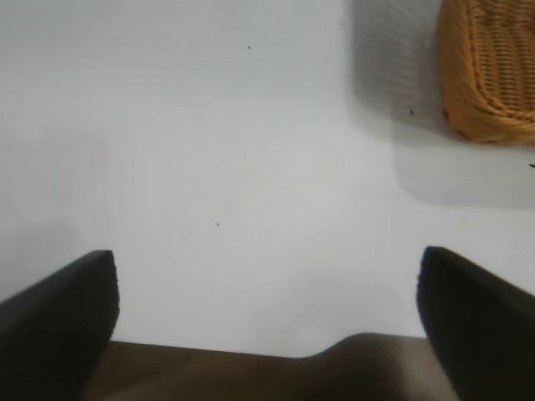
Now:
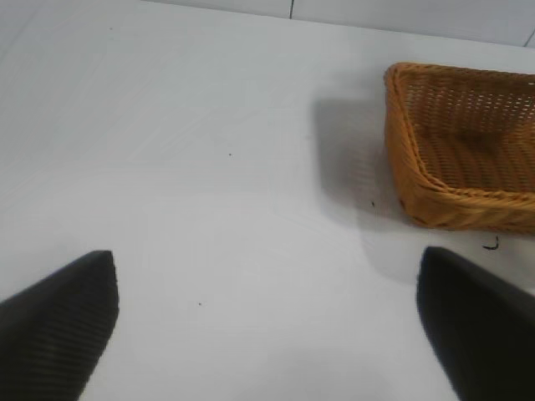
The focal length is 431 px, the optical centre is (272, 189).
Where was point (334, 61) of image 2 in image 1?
out of view
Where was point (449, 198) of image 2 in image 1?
[507, 124]
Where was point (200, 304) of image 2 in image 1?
[216, 223]
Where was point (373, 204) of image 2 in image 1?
[412, 112]
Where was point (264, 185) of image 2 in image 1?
[288, 87]
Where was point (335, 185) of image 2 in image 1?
[370, 88]
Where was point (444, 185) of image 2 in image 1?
[503, 107]
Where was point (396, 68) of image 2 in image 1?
out of view
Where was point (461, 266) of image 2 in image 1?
on the gripper
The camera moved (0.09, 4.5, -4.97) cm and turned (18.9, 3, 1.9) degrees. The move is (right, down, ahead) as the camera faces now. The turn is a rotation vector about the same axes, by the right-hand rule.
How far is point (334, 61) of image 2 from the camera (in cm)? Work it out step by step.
Same point in image 1: out of view, so can't triangulate
Depth by eye ≈ 62.2 cm
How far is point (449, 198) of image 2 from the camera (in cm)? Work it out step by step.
Same point in image 1: (507, 124)
Lens distortion: small
Without the rotation = (507, 124) rotated by (-18.9, -3, -1.9) degrees = (479, 260)
Disparity in y = 260 − 198 = 62 px
Pixels from centre = 260 − 189 = 71 px
Depth = (focal length × move down − pixels from centre × move ahead) / disparity = (431 × 4.5 − 71 × (-4.97)) / 62 = (1939.5 − (-352.87)) / 62 = 2292.37 / 62 = 37.0 cm
